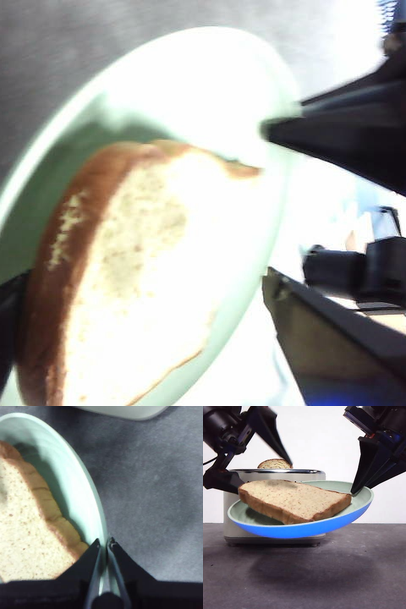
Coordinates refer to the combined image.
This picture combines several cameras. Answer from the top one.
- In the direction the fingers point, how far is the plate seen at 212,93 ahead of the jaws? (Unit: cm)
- approximately 6.8 cm
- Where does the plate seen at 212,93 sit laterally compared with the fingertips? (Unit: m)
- right by 0.028 m
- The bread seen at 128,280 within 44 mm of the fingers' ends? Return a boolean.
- true
